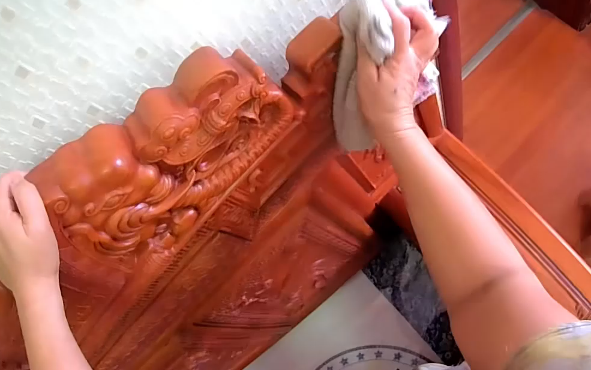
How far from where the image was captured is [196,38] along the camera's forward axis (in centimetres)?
33.4

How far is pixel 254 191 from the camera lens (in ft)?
1.363

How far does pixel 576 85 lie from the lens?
1.109m

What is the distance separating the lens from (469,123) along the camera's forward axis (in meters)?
1.232

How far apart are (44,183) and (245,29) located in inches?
9.76

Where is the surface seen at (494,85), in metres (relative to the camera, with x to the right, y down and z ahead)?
(0.762, -0.386, 1.241)

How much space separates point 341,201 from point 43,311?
1.404 feet

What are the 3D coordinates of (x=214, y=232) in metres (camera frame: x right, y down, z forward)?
(-0.095, 0.055, 0.420)

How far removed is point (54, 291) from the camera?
24.0 centimetres

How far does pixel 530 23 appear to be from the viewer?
1272 mm

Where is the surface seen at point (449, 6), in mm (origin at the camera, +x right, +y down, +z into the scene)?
(243, -288, 505)

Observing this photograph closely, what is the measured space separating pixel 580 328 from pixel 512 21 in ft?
5.203

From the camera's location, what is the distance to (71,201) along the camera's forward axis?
256 mm

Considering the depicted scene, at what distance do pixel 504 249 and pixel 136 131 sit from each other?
0.326 meters

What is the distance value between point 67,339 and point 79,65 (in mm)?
228

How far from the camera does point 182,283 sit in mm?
448

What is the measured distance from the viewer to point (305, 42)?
33.2cm
